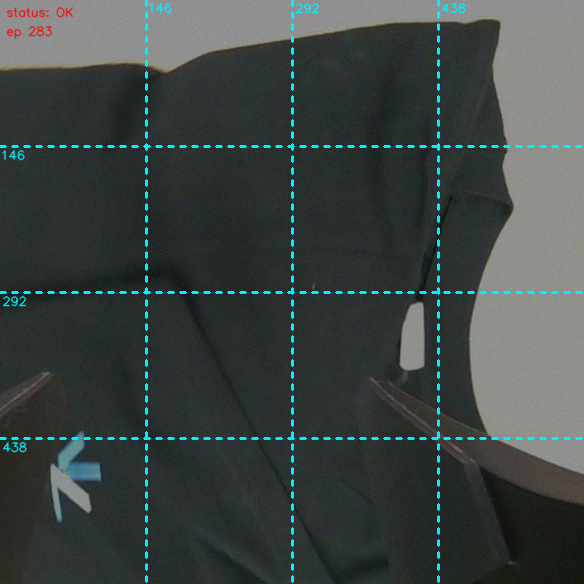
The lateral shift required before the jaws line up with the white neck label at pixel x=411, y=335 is 99 mm to the right.
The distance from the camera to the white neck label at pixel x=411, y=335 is 265 mm.
